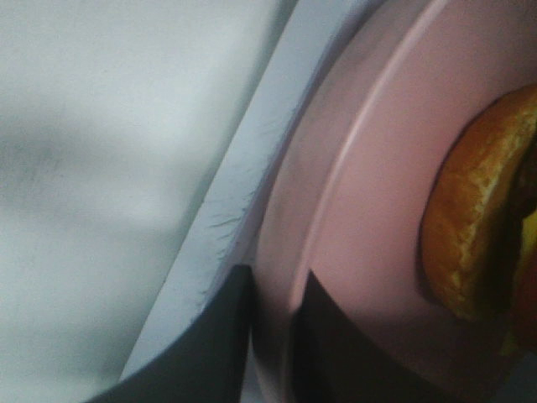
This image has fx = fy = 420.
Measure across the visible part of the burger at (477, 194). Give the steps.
Actual size ≈ 8.1 cm
Opposite edges: (477, 116), (477, 320)
Size in pixels = 320 − 116 = 204 px
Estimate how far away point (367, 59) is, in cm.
9.4
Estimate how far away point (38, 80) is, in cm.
13.5
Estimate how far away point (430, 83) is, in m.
0.143
